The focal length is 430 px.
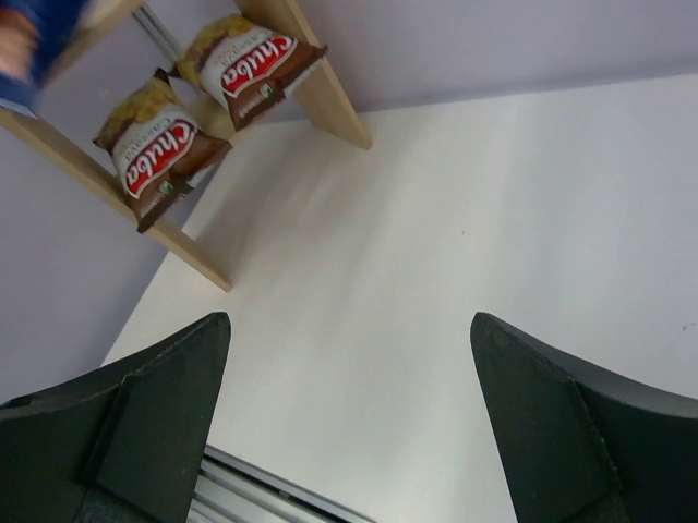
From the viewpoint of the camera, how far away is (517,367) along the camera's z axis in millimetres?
108

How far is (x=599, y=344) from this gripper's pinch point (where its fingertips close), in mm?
445

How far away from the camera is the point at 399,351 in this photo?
0.59 meters

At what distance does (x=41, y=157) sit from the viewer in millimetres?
763

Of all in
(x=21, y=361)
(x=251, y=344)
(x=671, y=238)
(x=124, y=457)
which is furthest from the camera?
(x=21, y=361)

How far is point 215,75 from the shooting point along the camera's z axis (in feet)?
2.08

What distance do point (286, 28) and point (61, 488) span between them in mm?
729

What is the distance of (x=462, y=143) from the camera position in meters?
0.74

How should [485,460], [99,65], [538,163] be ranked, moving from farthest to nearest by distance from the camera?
[99,65] → [538,163] → [485,460]

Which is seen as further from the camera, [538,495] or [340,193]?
[340,193]

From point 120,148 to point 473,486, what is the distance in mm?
655

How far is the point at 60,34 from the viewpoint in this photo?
0.47m

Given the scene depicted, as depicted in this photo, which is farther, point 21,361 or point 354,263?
point 21,361

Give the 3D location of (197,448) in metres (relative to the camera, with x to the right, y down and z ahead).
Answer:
(-0.044, 0.052, 0.120)

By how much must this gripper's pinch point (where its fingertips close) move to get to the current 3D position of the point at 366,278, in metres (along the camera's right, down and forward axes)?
(0.023, 0.000, 0.529)

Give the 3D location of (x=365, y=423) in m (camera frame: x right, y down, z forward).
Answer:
(0.016, 0.205, 0.556)

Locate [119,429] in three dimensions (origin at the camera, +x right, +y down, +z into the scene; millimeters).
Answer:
(-44, 31, 80)

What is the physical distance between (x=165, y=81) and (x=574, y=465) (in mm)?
795

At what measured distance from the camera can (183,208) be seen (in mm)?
1019

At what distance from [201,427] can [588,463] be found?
99mm

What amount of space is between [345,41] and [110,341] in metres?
0.78

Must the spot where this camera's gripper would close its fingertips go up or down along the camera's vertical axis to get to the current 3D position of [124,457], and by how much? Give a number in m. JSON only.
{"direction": "down", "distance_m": 0.018}

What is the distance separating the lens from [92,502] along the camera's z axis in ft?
0.24

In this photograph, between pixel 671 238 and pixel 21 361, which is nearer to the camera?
pixel 671 238

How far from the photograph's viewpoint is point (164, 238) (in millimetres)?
671

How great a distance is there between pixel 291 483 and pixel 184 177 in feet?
1.44

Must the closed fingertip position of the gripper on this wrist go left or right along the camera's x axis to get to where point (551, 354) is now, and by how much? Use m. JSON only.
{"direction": "right", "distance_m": 0.049}
